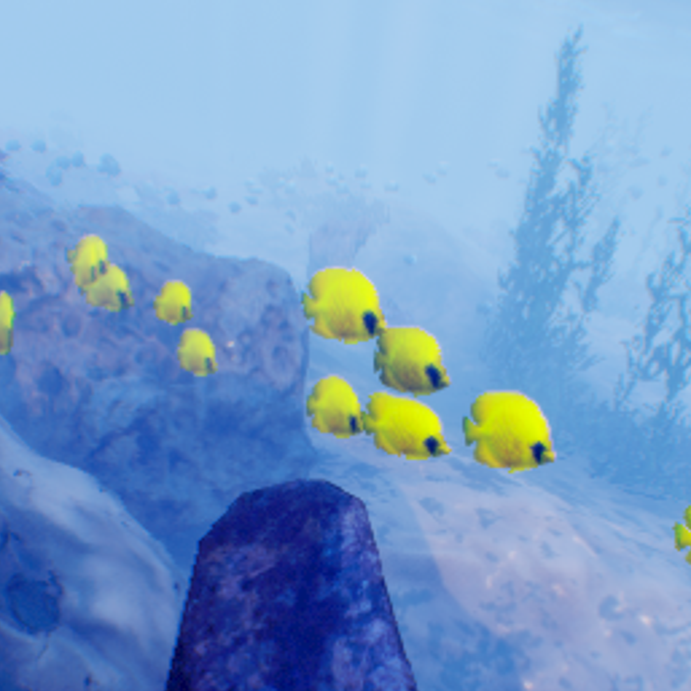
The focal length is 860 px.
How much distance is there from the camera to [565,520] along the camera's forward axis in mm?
13553

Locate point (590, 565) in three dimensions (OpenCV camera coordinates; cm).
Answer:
(377, 344, 1266)

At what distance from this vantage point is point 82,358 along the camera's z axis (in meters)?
11.9

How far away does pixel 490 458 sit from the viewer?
17.5 feet

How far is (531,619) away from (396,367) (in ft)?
23.0

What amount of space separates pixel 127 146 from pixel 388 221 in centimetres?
2253

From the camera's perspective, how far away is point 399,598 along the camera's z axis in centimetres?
1156

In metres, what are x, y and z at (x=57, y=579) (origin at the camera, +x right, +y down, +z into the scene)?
(-2.88, 2.41, 8.46)

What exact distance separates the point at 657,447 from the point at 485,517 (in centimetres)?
640

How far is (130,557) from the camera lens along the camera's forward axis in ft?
29.5

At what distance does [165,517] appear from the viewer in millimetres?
11530

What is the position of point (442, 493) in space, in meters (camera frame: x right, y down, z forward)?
(1.56, 2.45, 13.44)

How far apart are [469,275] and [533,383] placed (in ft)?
23.9

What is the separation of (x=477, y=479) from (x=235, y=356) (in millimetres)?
4573

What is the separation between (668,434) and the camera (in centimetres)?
1951

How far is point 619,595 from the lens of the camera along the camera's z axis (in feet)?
40.8

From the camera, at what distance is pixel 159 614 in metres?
8.83
